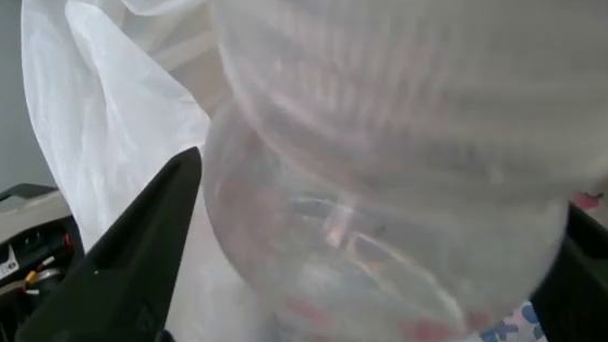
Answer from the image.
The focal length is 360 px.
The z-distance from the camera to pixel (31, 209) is 71.0 cm.
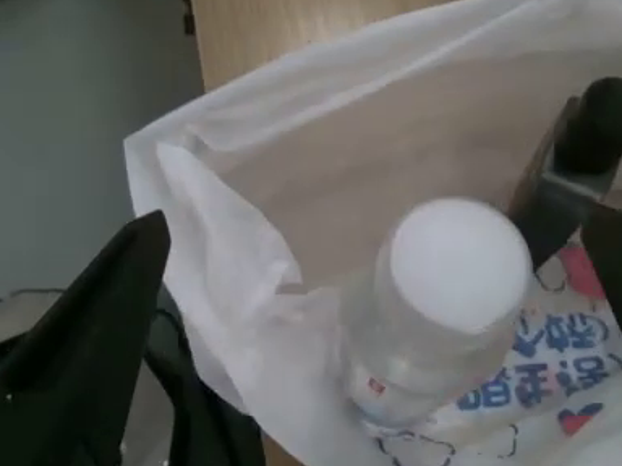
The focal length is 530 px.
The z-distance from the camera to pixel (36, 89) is 118.5 cm.
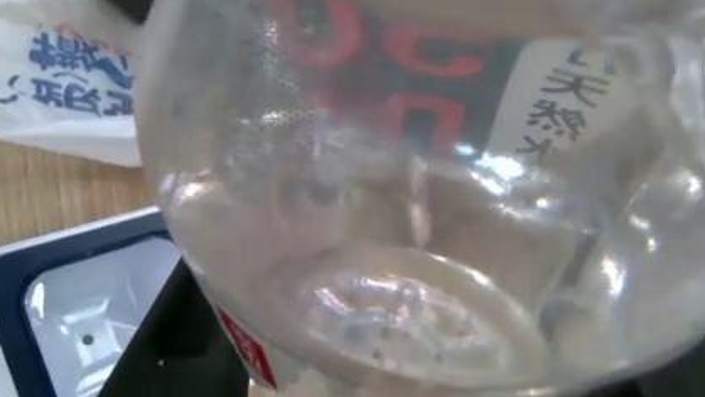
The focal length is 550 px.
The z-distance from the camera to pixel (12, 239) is 26.9 cm.
